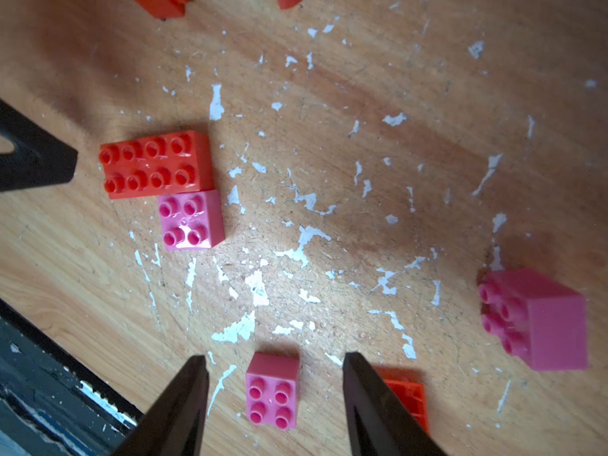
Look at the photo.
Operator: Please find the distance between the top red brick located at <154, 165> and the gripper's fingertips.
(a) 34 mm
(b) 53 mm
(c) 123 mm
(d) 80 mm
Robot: (c)
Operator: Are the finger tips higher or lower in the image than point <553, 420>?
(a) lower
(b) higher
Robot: (b)
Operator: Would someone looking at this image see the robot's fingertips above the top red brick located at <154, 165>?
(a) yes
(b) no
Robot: (b)
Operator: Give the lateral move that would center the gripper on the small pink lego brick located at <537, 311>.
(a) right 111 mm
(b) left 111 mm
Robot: (a)
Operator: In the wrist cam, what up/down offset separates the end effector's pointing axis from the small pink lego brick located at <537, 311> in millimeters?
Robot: Up 8 mm.
